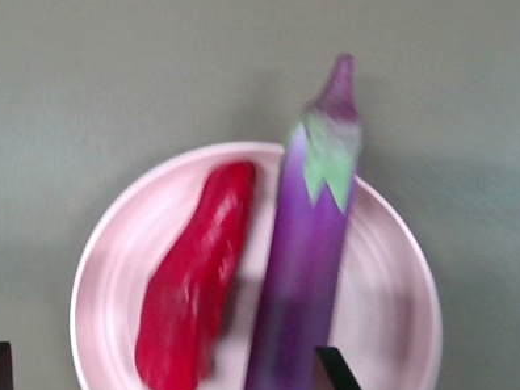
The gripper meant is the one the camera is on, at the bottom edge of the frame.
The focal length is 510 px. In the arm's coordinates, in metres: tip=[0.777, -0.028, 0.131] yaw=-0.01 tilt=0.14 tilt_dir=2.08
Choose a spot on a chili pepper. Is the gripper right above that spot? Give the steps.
Chili pepper: at (185, 294)
Going straight down, the gripper lands at: (189, 310)
Offset right in the image ≈ -0.002 m
Offset up in the image ≈ 0.008 m
Image right, in the arm's axes = (cos(yaw), sin(yaw)) = (cos(-0.01), sin(-0.01)) = (1.000, -0.010)
Image up, in the arm's axes = (-sin(yaw), cos(yaw)) = (0.010, 1.000)
Move = offset right × image right + offset up × image up = -0.002 × (1.000, -0.010) + 0.008 × (0.010, 1.000) = (-0.002, 0.008) m
Goal = tip + move = (0.777, -0.028) + (-0.002, 0.008) = (0.775, -0.020) m
Distance to move = √((-0.002)² + 0.008²) = 0.008 m
Lined up (within 0.02 m)? 0.008 < 0.02, so yes
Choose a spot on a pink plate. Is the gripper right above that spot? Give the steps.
Pink plate: at (388, 322)
Going straight down, the gripper lands at: (189, 310)
Offset right in the image ≈ 0.109 m
Offset up in the image ≈ -0.014 m
Image right, in the arm's axes = (cos(yaw), sin(yaw)) = (cos(-0.01), sin(-0.01)) = (1.000, -0.010)
Image up, in the arm's axes = (-sin(yaw), cos(yaw)) = (0.010, 1.000)
Move = offset right × image right + offset up × image up = 0.109 × (1.000, -0.010) + (-0.014) × (0.010, 1.000) = (0.109, -0.015) m
Goal = tip + move = (0.777, -0.028) + (0.109, -0.015) = (0.886, -0.043) m
Distance to move = √(0.109² + (-0.015)²) = 0.110 m
Lined up (within 0.02 m)? 0.110 ≥ 0.02, so no
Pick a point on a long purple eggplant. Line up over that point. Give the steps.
Long purple eggplant: at (317, 184)
Going straight down, the gripper lands at: (189, 310)
Offset right in the image ≈ 0.061 m
Offset up in the image ≈ 0.063 m
Image right, in the arm's axes = (cos(yaw), sin(yaw)) = (cos(-0.01), sin(-0.01)) = (1.000, -0.010)
Image up, in the arm's axes = (-sin(yaw), cos(yaw)) = (0.010, 1.000)
Move = offset right × image right + offset up × image up = 0.061 × (1.000, -0.010) + 0.063 × (0.010, 1.000) = (0.062, 0.062) m
Goal = tip + move = (0.777, -0.028) + (0.062, 0.062) = (0.839, 0.034) m
Distance to move = √(0.062² + 0.062²) = 0.088 m
Lined up before moving (within 0.02 m)? 0.088 ≥ 0.02, so no
